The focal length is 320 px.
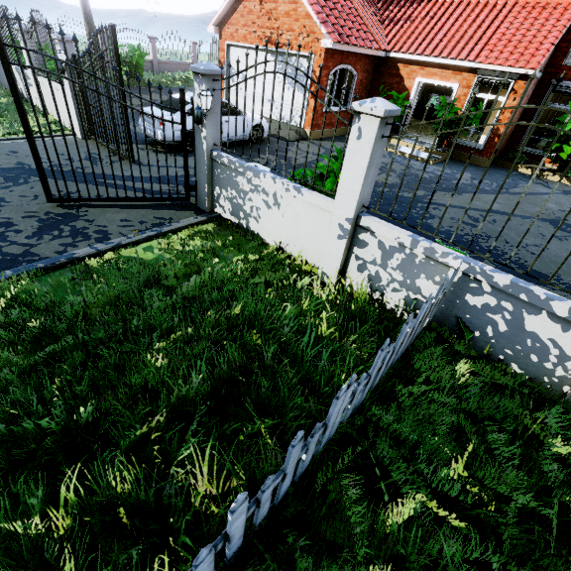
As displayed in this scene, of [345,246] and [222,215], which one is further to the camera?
[222,215]

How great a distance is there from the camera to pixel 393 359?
3.32 meters

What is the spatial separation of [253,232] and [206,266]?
141cm

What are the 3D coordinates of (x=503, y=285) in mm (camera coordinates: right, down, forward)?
(2382, -9, 3548)

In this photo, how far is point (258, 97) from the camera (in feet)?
46.4

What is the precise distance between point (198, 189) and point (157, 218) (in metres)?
1.06

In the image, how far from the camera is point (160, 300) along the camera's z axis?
437cm

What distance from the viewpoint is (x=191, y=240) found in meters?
5.72

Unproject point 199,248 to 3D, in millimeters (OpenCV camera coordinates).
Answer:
(-1516, -658, 5522)

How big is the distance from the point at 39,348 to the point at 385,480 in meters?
3.72

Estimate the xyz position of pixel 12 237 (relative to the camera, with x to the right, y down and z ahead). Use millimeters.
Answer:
(-4460, -787, 5038)

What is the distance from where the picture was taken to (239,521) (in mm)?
1696

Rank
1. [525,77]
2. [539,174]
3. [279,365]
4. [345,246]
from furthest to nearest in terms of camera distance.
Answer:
[539,174] → [525,77] → [345,246] → [279,365]

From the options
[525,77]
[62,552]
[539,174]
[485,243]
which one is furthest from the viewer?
[539,174]

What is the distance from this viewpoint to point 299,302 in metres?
4.52

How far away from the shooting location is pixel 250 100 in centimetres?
1451

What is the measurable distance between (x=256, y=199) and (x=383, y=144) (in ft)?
8.10

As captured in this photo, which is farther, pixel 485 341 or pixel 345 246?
pixel 345 246

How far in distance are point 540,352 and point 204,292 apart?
4.08m

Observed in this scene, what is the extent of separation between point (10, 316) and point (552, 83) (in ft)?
57.9

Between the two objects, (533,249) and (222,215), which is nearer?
(222,215)

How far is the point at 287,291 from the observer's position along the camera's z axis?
479cm

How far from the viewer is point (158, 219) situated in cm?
615
